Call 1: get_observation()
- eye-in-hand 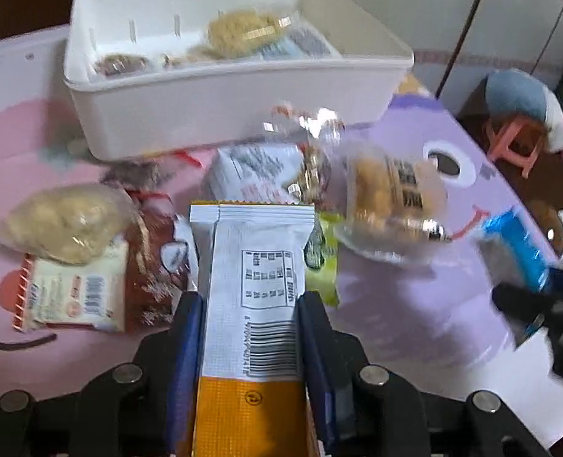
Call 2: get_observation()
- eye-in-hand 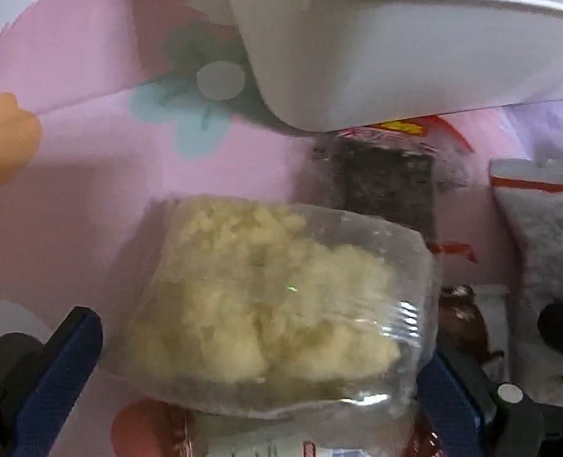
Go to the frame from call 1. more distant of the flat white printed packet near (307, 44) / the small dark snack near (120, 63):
The flat white printed packet
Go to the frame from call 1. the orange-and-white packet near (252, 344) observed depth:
10.6 cm
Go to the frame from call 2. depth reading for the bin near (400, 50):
9.3 cm
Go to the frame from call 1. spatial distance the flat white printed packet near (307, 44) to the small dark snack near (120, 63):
21.3 cm
